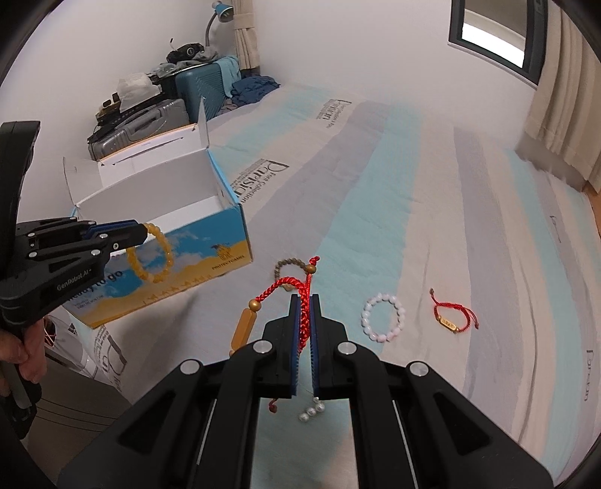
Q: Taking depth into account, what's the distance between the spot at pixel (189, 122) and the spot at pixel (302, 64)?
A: approx. 643 millimetres
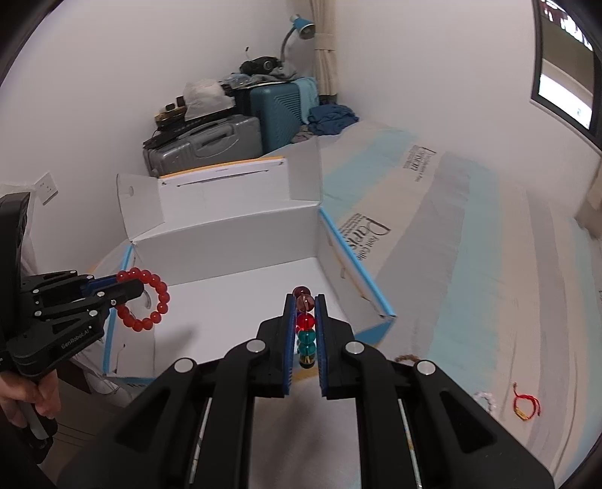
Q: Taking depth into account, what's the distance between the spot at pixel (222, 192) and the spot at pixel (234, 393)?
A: approx. 559 millimetres
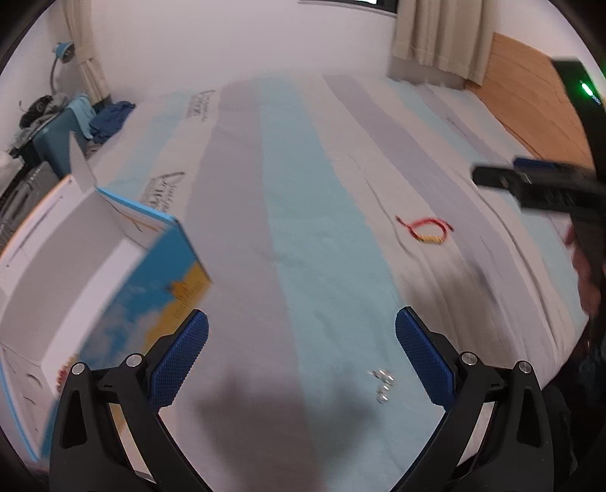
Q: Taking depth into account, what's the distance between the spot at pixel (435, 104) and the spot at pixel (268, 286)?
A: approx. 1110 millimetres
